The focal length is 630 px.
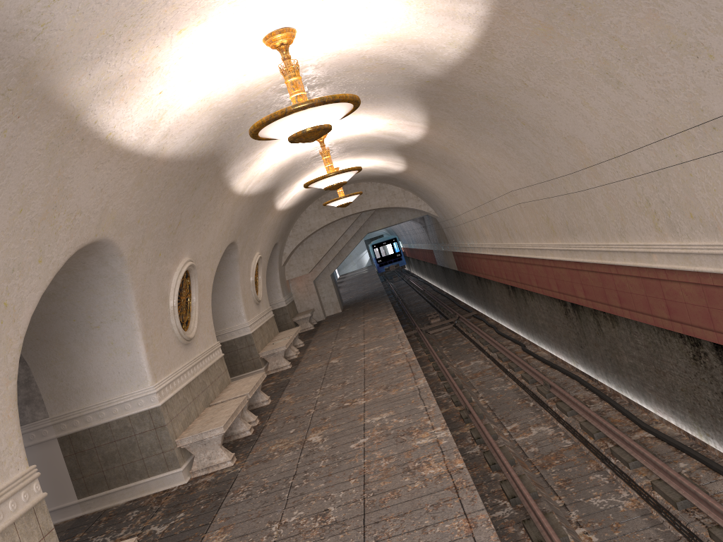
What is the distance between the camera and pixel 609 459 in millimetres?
7007

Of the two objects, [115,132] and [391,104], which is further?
[391,104]

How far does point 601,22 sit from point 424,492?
3.77m

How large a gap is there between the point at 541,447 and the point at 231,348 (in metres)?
7.37

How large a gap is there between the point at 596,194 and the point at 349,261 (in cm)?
5092

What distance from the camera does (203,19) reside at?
451 cm

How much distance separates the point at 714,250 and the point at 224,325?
10225 millimetres

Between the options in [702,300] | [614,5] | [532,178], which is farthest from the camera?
[532,178]

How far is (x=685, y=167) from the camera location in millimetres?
4978

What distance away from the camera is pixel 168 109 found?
5.58 meters

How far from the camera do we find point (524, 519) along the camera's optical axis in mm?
6240

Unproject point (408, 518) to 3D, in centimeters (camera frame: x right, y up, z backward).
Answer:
(35, -186, -471)

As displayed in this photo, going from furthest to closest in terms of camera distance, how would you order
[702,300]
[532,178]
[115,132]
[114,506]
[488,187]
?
1. [488,187]
2. [532,178]
3. [114,506]
4. [702,300]
5. [115,132]

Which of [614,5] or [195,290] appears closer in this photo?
[614,5]

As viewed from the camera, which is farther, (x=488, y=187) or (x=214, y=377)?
(x=488, y=187)

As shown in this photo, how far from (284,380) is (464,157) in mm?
5445

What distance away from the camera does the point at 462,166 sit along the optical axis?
11476mm

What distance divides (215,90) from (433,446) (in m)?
4.00

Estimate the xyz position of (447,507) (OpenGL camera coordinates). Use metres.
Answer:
(0.64, -1.77, -4.70)

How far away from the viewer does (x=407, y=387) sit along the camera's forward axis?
28.5ft

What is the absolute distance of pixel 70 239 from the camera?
5.28m

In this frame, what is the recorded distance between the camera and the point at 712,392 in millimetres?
6129

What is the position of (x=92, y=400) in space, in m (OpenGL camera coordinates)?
(-3.18, -1.53, -7.41)
